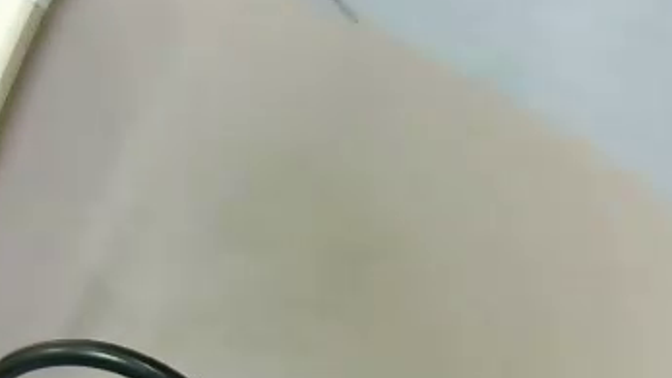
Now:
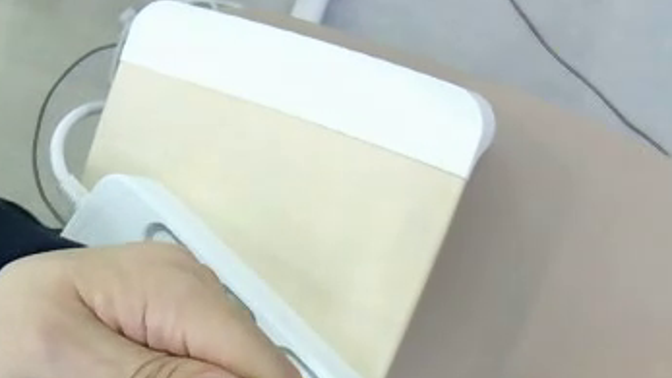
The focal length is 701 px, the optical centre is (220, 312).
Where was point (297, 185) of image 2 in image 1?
out of view
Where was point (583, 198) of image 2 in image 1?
[186, 33]
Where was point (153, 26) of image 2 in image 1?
out of view
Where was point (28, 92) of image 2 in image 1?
out of view
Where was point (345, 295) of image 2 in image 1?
out of view
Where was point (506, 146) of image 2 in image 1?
out of view
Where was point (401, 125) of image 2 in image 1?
out of view
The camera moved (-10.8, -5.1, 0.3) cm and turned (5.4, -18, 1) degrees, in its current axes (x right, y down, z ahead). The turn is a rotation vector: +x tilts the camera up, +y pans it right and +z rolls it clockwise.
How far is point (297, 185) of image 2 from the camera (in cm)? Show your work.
Same point in image 1: out of view, so can't triangulate
Depth ≈ 34.9 cm
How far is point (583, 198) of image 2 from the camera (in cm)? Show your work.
Same point in image 1: (186, 33)
Lens distortion: too large to triangulate
Depth ≈ 34.2 cm
